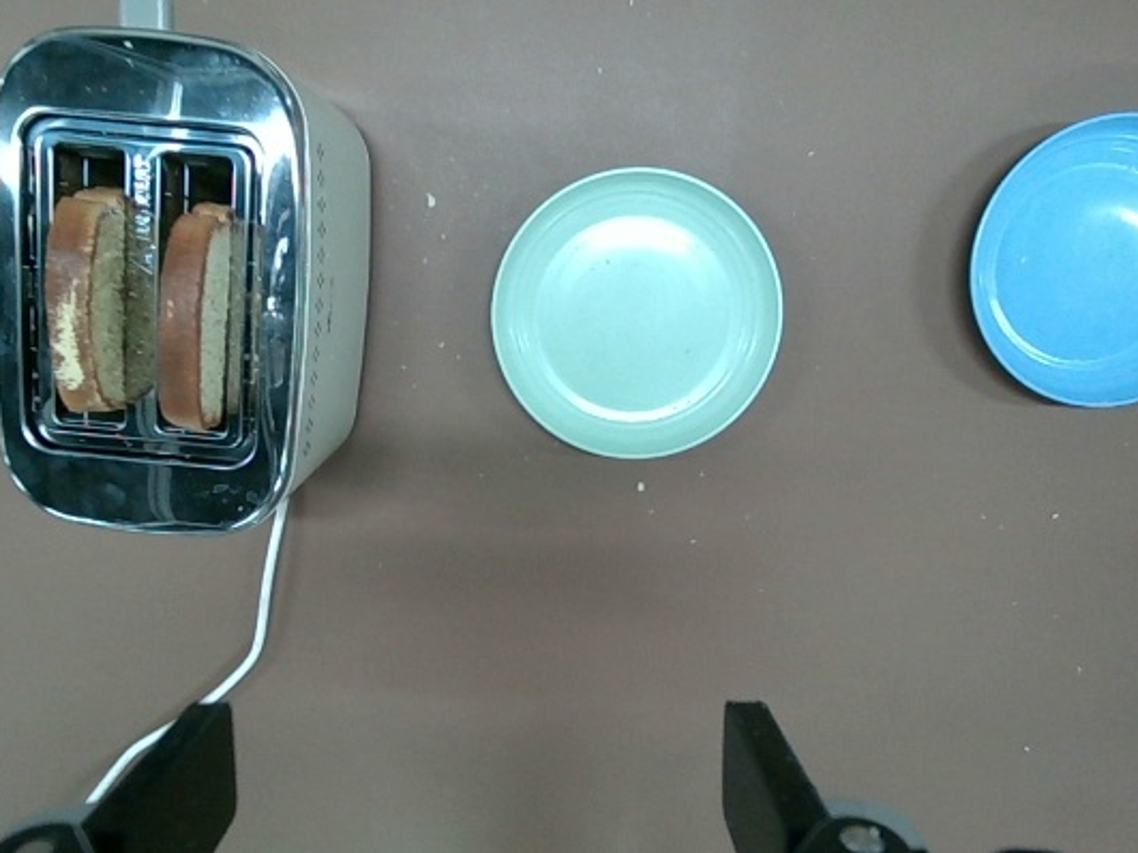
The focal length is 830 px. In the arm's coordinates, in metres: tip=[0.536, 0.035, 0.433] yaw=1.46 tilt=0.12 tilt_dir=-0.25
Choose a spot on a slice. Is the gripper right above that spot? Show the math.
Slice: pixel (196, 277)
Where the gripper would land: (529, 370)
Offset right in the image ≈ -0.142 m
Offset up in the image ≈ 0.079 m
Image right, in the arm's axes = (cos(yaw), sin(yaw)) = (cos(1.46), sin(1.46)) = (0.111, 0.994)
Image up, in the arm's axes = (-sin(yaw), cos(yaw)) = (-0.994, 0.111)
Move = offset right × image right + offset up × image up = -0.142 × (0.111, 0.994) + 0.079 × (-0.994, 0.111) = (-0.094, -0.132) m
Goal = tip + move = (0.536, 0.035) + (-0.094, -0.132) = (0.442, -0.097) m
Length of the move = √((-0.094)² + (-0.132)²) = 0.162 m
Lined up (within 0.02 m)? 0.162 ≥ 0.02, so no
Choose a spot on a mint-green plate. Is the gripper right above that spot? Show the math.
Mint-green plate: pixel (639, 301)
Where the gripper would land: (529, 370)
Offset right in the image ≈ 0.078 m
Offset up in the image ≈ 0.046 m
Image right, in the arm's axes = (cos(yaw), sin(yaw)) = (cos(1.46), sin(1.46)) = (0.111, 0.994)
Image up, in the arm's axes = (-sin(yaw), cos(yaw)) = (-0.994, 0.111)
Move = offset right × image right + offset up × image up = 0.078 × (0.111, 0.994) + 0.046 × (-0.994, 0.111) = (-0.037, 0.083) m
Goal = tip + move = (0.536, 0.035) + (-0.037, 0.083) = (0.499, 0.118) m
Length of the move = √((-0.037)² + 0.083²) = 0.091 m
Lined up (within 0.02 m)? 0.091 ≥ 0.02, so no
